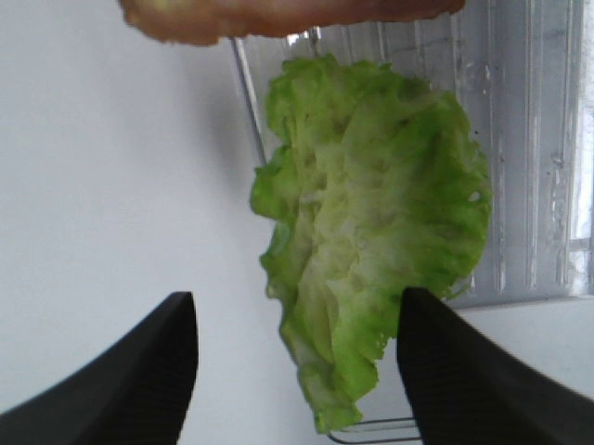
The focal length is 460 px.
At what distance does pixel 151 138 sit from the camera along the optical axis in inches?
6.47

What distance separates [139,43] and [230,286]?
3.88 inches

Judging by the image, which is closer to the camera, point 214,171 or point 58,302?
point 214,171

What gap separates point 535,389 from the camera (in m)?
0.073

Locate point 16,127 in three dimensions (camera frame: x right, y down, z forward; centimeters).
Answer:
(-10.0, -2.7, 16.5)

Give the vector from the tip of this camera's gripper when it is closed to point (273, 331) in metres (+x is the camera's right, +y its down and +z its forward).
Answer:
(-0.009, 0.025, 0.079)

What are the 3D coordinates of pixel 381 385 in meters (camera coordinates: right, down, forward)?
(0.039, 0.083, 0.209)

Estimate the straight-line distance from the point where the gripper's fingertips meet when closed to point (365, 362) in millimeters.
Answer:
52

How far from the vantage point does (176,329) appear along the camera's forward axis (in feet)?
0.332

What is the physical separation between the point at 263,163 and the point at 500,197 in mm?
87

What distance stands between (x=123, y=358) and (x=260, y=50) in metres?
0.103

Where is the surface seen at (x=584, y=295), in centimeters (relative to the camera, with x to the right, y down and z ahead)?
(11.4, 3.7, 18.2)

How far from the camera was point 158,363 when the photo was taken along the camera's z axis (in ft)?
0.297

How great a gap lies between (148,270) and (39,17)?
9.9cm

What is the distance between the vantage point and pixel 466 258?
0.165 metres

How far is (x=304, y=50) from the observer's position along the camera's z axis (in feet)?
0.484

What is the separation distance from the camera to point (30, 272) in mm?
193

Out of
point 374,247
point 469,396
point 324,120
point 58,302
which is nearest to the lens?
point 469,396

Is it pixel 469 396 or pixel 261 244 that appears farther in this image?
pixel 261 244

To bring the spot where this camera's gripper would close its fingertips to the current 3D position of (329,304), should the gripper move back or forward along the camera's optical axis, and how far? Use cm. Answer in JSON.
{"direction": "forward", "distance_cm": 2.4}

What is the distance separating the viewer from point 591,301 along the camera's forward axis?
184mm

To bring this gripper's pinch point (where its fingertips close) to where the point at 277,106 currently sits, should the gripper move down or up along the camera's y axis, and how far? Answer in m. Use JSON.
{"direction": "up", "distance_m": 0.057}

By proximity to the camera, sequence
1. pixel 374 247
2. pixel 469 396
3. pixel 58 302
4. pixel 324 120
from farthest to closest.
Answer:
pixel 58 302 > pixel 374 247 > pixel 324 120 > pixel 469 396

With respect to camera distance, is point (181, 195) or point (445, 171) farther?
point (181, 195)

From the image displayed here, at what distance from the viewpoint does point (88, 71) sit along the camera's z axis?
0.510 feet

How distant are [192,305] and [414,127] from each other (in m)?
0.086

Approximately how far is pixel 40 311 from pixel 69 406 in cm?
15.5
